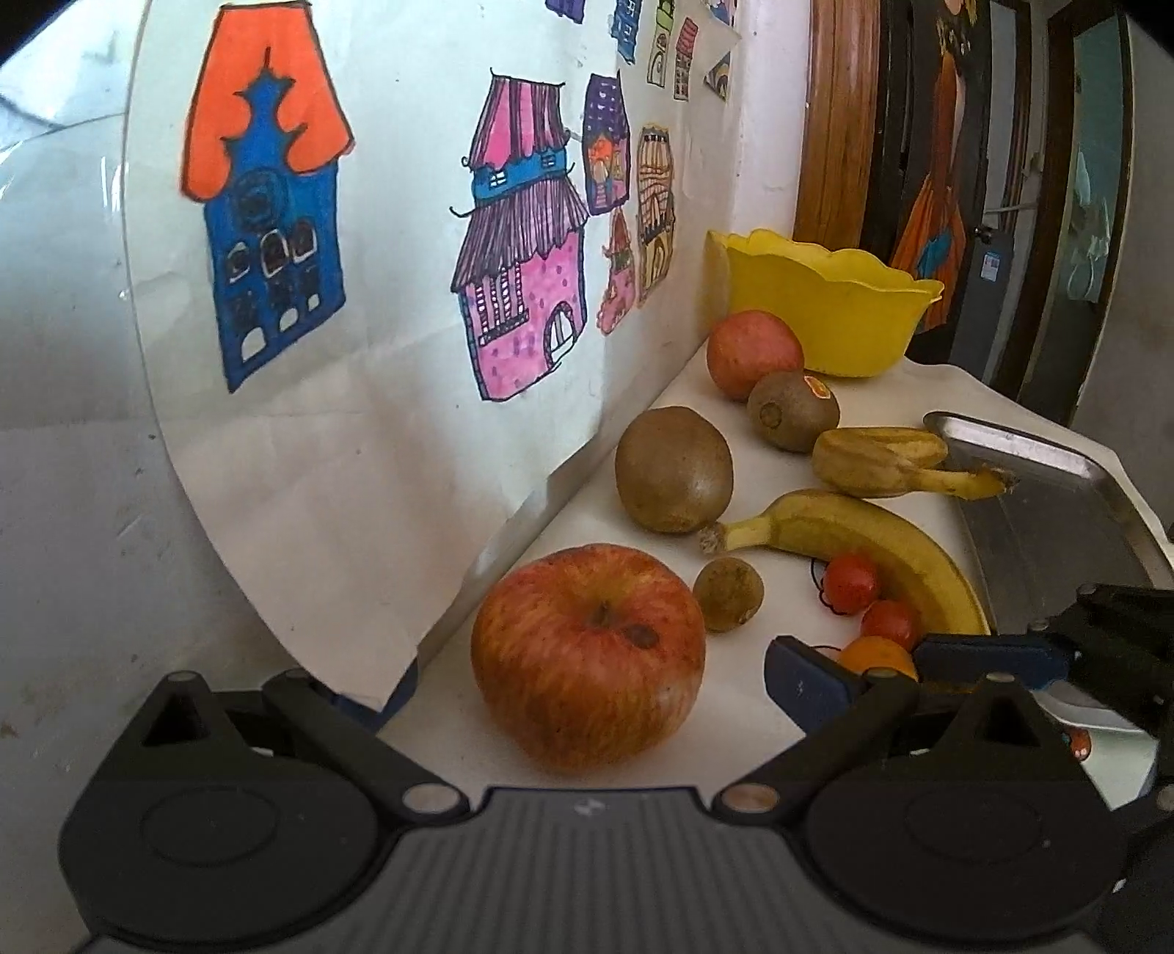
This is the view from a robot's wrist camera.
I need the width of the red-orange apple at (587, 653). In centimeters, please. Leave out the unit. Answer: 6
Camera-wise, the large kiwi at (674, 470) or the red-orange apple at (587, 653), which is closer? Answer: red-orange apple
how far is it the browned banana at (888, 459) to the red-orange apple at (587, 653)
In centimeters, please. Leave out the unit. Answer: 17
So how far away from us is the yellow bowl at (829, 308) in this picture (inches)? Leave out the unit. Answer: 15
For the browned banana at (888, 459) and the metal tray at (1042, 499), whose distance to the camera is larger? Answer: metal tray
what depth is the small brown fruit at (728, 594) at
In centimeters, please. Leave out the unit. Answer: 20
